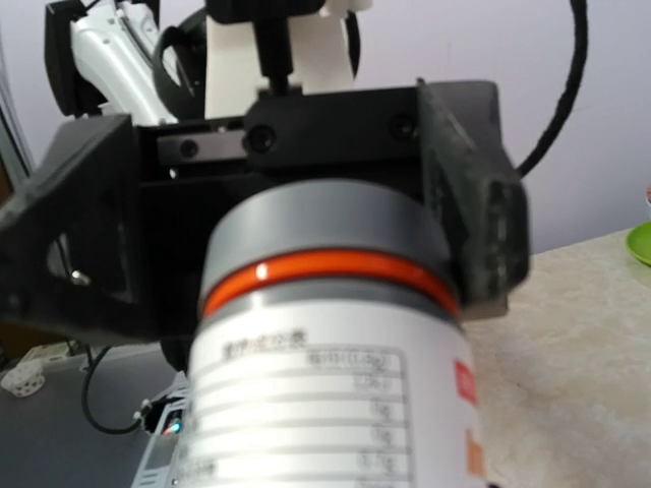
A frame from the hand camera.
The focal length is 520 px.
Q: The surface at [104, 319] nearer to the lens than the surface at [339, 445]? (yes/no)
A: no
Q: The surface at [116, 271] nearer to the lens than the surface at [614, 42]? (yes/no)
A: yes
Q: The surface at [575, 339] nearer to the lens than the surface at [432, 223]? (yes/no)
A: no
Q: distance from camera to the surface at [246, 354]?
A: about 2.8in
Q: Now find how far the surface at [104, 319] is from the surface at [116, 271].
A: about 1.3in
Q: Can you estimate how far the surface at [432, 223] is from the surface at [575, 339]?
A: about 19.1in
Q: Tell me how far it is between the surface at [339, 445] and the surface at [246, 354].
A: about 0.7in
